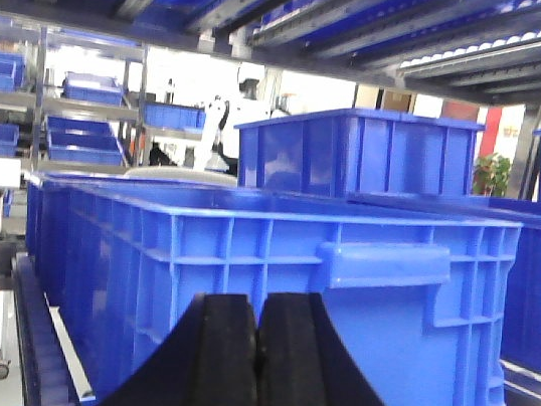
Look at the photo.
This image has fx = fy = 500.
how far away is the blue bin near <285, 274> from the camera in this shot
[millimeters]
323
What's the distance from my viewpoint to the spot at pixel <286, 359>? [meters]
0.091
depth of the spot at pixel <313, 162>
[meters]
0.969
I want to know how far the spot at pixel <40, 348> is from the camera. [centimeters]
48.1
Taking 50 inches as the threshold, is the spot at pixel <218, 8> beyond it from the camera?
No.
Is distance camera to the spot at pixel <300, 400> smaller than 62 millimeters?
No.
